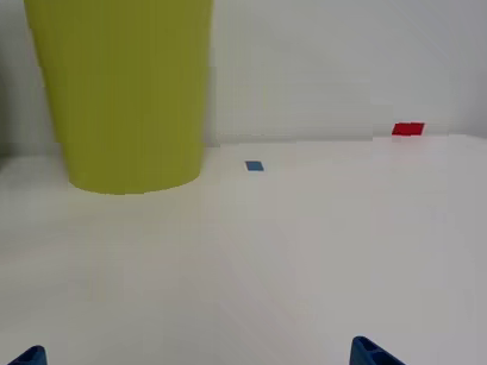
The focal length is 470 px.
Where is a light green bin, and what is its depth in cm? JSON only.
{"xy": [123, 54], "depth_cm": 42.2}
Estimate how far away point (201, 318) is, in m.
0.29
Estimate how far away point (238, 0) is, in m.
0.58
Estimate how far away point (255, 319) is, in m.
0.29
